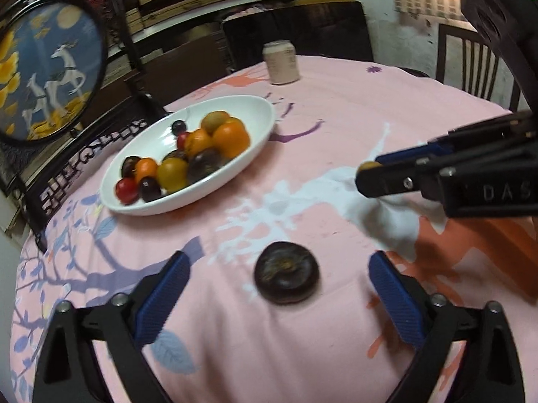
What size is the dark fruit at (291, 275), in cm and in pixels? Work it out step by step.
True span ≈ 4.0 cm
Edges: (255, 263), (317, 285)
Span in pixels = sqrt((317 - 255)^2 + (285 - 263)^2) = 66 px
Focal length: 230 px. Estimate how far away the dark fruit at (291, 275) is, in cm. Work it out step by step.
Distance from the camera = focal length * true span / span in pixels = 230 * 4.0 / 66 = 13.9 cm
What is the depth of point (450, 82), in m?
0.967
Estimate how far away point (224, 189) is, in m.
0.225
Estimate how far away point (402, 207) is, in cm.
16.2
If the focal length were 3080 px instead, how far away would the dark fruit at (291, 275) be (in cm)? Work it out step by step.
Distance from the camera = focal length * true span / span in pixels = 3080 * 4.0 / 66 = 186.7 cm
